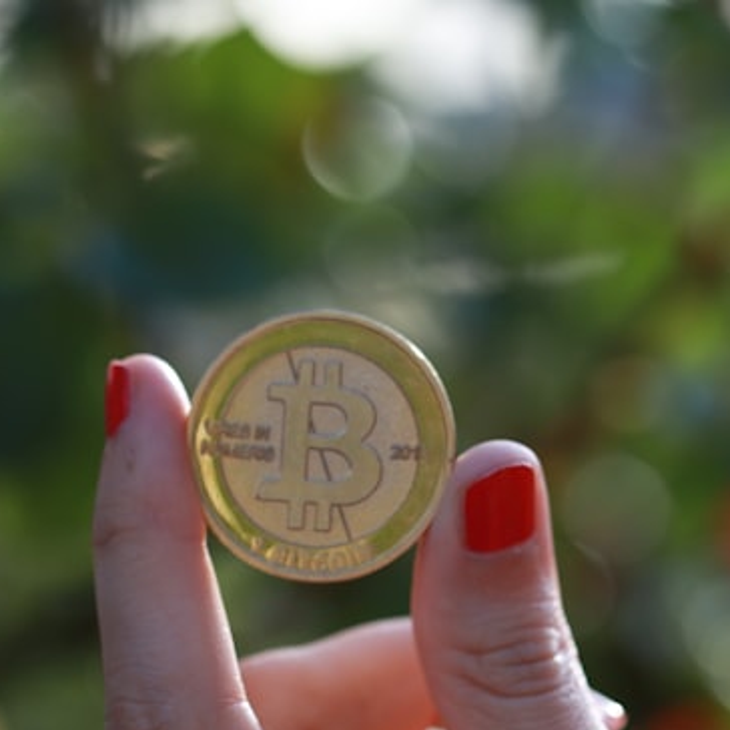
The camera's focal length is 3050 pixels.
how wide the gold coin near x=321, y=446 is in inches? No need to be exact. Answer in JSON. Answer: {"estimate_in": 1}
